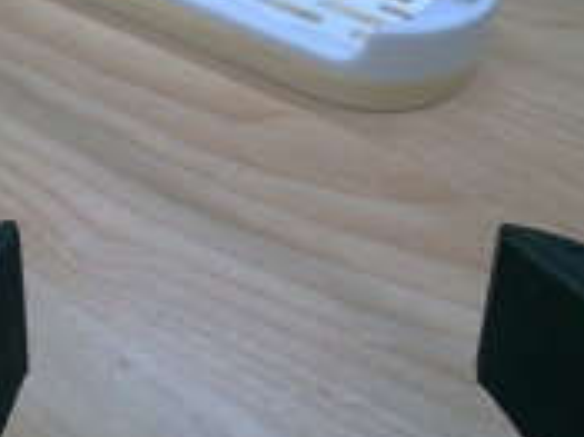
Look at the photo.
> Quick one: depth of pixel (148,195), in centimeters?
The depth is 17.4 cm.
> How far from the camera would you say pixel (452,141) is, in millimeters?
Around 201 mm.
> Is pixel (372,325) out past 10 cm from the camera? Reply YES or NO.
YES.
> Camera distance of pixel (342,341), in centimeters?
Its depth is about 15.1 cm.
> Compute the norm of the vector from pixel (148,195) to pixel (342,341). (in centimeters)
Just about 6.0 cm.
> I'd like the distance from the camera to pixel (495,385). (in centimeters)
10.5 cm from the camera.
